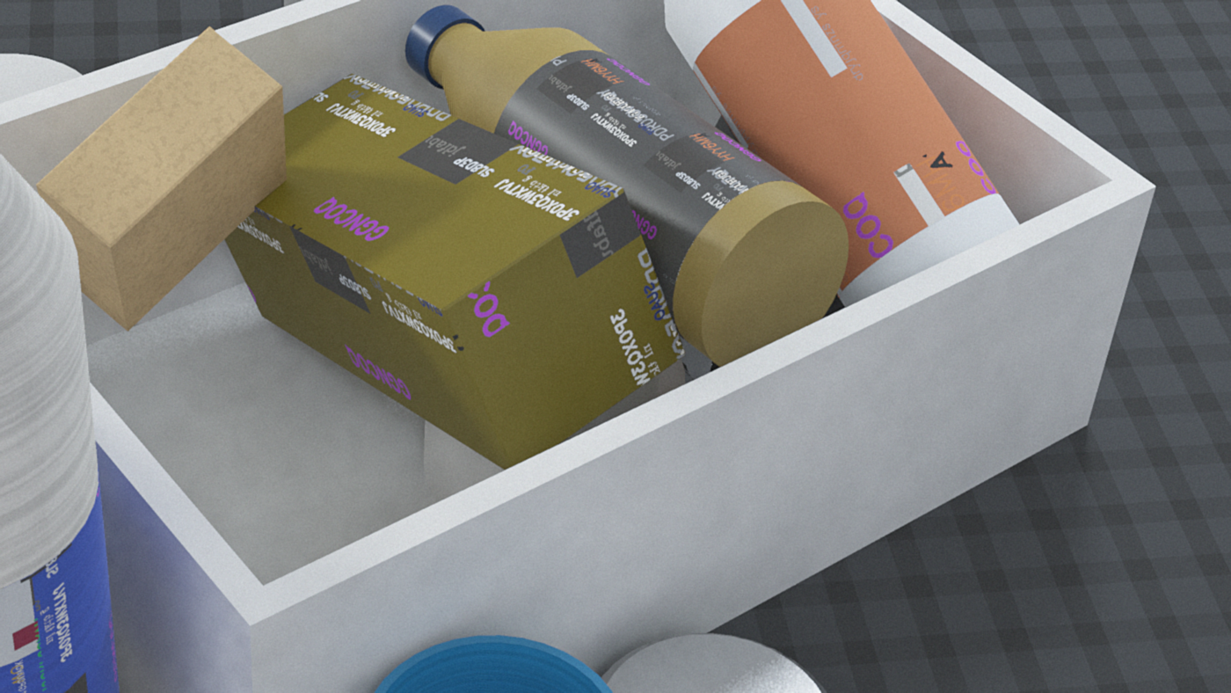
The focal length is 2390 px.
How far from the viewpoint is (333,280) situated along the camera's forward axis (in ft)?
2.73

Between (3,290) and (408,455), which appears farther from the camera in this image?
(408,455)

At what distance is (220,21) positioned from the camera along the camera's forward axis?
1.11 meters

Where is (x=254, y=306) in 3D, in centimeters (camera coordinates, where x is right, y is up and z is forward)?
(-14.5, 1.6, 95.8)

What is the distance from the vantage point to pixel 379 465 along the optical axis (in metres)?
0.90

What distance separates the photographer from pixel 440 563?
0.72 meters

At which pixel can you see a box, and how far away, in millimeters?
(170, 176), 786 millimeters

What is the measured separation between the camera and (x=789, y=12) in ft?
2.83

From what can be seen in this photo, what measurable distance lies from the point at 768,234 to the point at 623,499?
102 millimetres

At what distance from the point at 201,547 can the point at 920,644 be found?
0.922ft

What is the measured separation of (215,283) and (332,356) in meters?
0.10

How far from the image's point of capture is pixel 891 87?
0.86 metres

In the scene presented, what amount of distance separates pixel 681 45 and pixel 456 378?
0.18 metres

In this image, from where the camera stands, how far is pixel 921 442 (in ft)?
2.85

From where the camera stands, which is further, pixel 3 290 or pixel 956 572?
pixel 956 572

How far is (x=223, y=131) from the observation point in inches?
31.27

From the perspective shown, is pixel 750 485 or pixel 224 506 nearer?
pixel 750 485

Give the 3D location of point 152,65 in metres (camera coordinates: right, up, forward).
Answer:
(-0.170, 0.103, 0.877)
